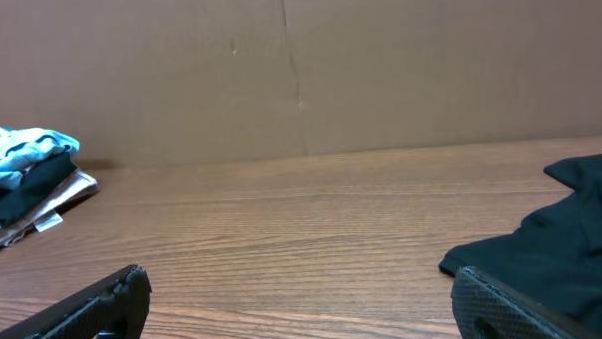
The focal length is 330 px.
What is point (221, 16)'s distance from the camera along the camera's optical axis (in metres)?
0.544

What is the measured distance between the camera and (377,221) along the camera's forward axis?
1.412 ft

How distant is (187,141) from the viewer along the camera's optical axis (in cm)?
68.7

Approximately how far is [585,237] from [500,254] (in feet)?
0.289

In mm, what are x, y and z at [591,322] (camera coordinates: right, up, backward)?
(233, -123, -261)

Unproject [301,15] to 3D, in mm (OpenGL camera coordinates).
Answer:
(1, 252, -526)

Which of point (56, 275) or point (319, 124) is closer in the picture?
point (56, 275)

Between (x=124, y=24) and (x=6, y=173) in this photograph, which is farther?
(x=124, y=24)

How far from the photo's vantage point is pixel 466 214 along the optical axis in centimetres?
41.2

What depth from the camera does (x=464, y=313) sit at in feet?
0.294

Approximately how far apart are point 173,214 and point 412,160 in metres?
0.415

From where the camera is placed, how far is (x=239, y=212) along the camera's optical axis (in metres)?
0.502

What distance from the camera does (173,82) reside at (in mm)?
620

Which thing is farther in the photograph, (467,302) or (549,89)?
(549,89)

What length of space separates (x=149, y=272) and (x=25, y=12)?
562 millimetres

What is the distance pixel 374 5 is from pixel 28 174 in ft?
2.099

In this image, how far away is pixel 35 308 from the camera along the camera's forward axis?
1.241 feet

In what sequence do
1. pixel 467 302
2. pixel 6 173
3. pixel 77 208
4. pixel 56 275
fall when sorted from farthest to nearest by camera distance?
pixel 77 208 → pixel 6 173 → pixel 56 275 → pixel 467 302

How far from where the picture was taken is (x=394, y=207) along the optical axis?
453mm

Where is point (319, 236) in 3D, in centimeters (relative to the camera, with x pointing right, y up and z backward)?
(2.4, -8.6, -42.1)

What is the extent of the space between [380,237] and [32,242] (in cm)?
54.2

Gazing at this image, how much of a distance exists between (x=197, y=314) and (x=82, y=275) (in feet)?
0.649

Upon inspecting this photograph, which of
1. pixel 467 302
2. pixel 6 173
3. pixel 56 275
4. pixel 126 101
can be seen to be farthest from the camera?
pixel 126 101
